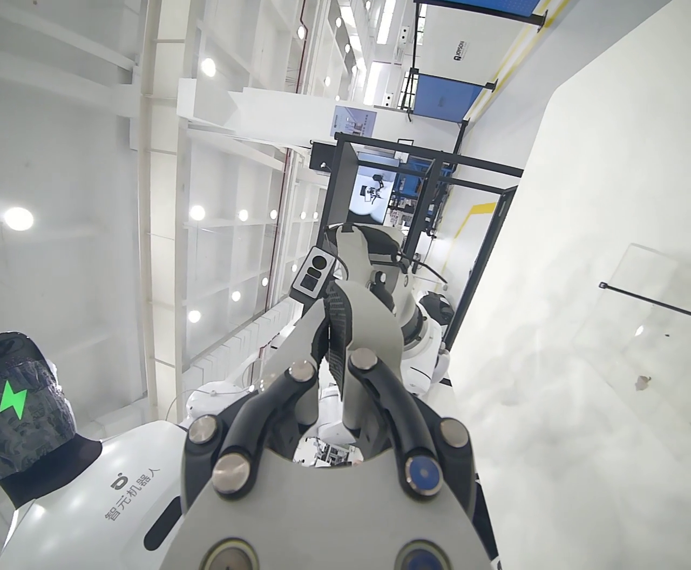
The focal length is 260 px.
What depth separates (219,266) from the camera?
13.000 ft

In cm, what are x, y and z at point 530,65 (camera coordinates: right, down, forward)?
(181.8, -204.3, 224.5)

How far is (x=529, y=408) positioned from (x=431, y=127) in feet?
14.47

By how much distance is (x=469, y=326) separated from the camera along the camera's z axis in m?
0.57

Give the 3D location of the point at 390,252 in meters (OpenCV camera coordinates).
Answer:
(0.044, -0.025, 0.229)

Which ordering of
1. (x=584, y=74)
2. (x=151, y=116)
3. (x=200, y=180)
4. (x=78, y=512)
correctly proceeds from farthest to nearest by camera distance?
(x=200, y=180)
(x=151, y=116)
(x=584, y=74)
(x=78, y=512)

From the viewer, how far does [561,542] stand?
0.20m

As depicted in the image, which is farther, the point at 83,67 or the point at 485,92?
the point at 485,92

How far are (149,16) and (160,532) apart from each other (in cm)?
372.3

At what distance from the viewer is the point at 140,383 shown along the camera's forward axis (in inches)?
132.37

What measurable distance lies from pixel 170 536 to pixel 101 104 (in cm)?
331.3

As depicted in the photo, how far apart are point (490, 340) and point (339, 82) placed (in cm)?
621.6

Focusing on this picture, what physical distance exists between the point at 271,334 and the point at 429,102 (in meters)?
4.81

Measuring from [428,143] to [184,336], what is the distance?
4.47 meters

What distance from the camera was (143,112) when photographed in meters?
2.41

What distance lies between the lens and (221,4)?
2.78 m

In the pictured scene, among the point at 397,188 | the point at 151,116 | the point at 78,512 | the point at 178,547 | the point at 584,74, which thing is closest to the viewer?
the point at 178,547

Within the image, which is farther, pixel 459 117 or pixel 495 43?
pixel 459 117

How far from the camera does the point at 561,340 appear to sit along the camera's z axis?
28.4 cm

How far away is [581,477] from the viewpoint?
0.21 metres

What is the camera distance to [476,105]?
3.73m

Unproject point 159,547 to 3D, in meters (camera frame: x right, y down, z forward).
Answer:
(-0.214, 0.318, 0.287)
